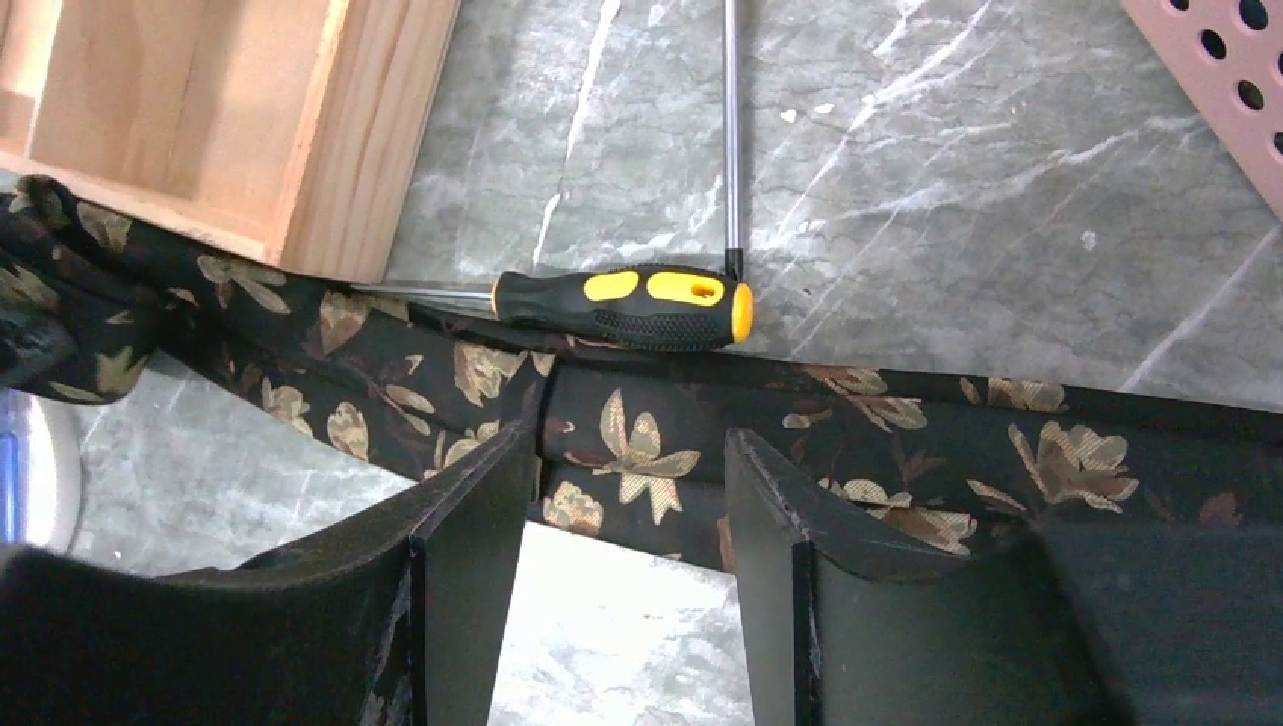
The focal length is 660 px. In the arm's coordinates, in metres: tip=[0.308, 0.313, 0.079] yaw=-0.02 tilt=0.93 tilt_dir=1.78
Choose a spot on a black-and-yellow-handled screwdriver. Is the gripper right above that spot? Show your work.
Black-and-yellow-handled screwdriver: at (671, 309)
Spot straight below the gripper: (685, 426)
Gap right in the image ≈ -0.002 m
Gap up in the image ≈ 0.035 m
Image right, in the arm's axes = (cos(yaw), sin(yaw)) = (cos(-0.02), sin(-0.02)) = (1.000, -0.020)
Image up, in the arm's axes = (-sin(yaw), cos(yaw)) = (0.020, 1.000)
Move = gap right * image right + gap up * image up = -0.002 * (1.000, -0.020) + 0.035 * (0.020, 1.000) = (-0.001, 0.035) m
Goal = tip + move = (0.308, 0.313) + (-0.001, 0.035) = (0.307, 0.348) m
Length of the move = sqrt((-0.001)^2 + 0.035^2) = 0.035 m
Lined up (within 0.02 m)? 0.035 >= 0.02, so no
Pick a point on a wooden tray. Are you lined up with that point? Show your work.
Wooden tray: at (224, 114)
Spot straight below the gripper: (685, 426)
Gap right in the image ≈ -0.188 m
Gap up in the image ≈ 0.120 m
Image right, in the arm's axes = (cos(yaw), sin(yaw)) = (cos(-0.02), sin(-0.02)) = (1.000, -0.020)
Image up, in the arm's axes = (-sin(yaw), cos(yaw)) = (0.020, 1.000)
Move = gap right * image right + gap up * image up = -0.188 * (1.000, -0.020) + 0.120 * (0.020, 1.000) = (-0.186, 0.124) m
Goal = tip + move = (0.308, 0.313) + (-0.186, 0.124) = (0.122, 0.437) m
Length of the move = sqrt((-0.186)^2 + 0.124^2) = 0.224 m
Lined up (within 0.02 m)? 0.224 >= 0.02, so no
